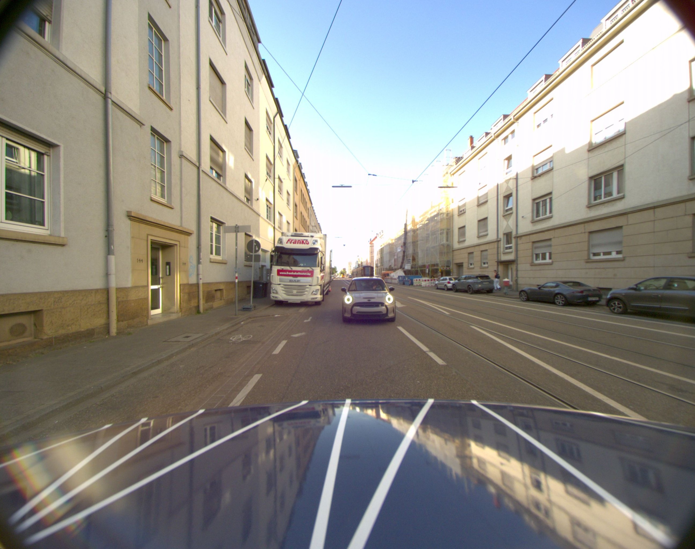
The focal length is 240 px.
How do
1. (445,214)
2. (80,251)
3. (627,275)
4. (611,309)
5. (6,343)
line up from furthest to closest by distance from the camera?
1. (445,214)
2. (627,275)
3. (611,309)
4. (80,251)
5. (6,343)

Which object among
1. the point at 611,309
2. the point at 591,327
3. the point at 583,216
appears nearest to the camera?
the point at 591,327

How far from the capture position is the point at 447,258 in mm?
32839

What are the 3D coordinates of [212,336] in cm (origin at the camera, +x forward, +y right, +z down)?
(643, -360, 155)

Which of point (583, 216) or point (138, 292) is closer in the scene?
point (138, 292)

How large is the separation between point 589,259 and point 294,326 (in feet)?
57.0

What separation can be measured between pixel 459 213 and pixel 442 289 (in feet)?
32.4

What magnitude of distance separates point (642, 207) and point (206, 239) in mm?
20109

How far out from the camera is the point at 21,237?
421cm

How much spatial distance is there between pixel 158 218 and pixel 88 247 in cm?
237

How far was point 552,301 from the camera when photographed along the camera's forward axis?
12543 millimetres

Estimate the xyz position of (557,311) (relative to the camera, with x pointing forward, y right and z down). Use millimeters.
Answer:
(11116, 9501, 1566)

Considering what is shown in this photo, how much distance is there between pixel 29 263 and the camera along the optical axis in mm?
4157

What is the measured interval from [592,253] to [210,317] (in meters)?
20.3

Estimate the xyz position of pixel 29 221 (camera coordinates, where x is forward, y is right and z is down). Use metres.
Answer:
(4.69, -6.14, -1.06)

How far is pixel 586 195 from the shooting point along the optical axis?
14534mm

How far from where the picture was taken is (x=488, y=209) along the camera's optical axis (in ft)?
78.6

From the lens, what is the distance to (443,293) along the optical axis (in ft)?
70.8

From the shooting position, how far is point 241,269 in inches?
521

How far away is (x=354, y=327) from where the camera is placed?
7.63 meters

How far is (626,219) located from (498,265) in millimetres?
10012

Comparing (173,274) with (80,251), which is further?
(173,274)

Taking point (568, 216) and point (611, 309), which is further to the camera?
point (568, 216)
